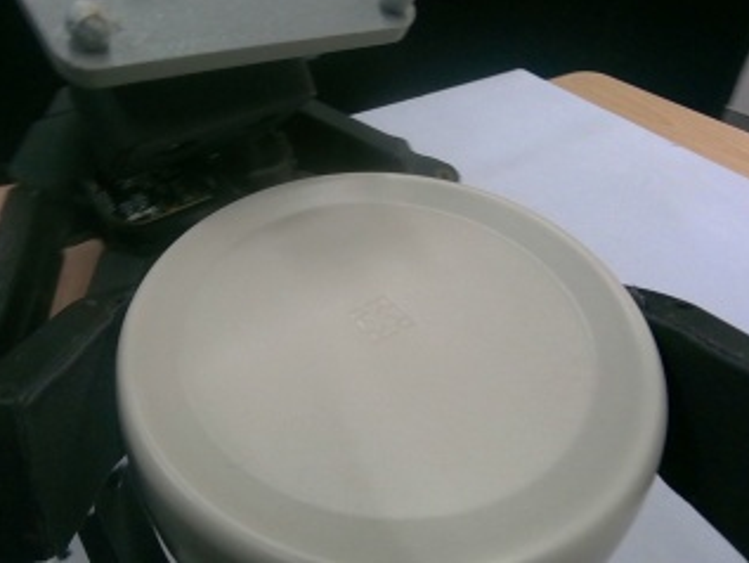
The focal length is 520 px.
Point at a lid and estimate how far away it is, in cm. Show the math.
Location: (391, 377)
Edge pixels: (119, 367), (658, 367)
Span in the image = 658 − 119 = 539 px
Actual span ≈ 7.4 cm
Distance = focal length × actual span / span in the image = 520 × 7.4 / 539 = 7.1 cm
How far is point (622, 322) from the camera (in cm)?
7.6
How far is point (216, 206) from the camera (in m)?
0.122
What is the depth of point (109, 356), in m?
0.077
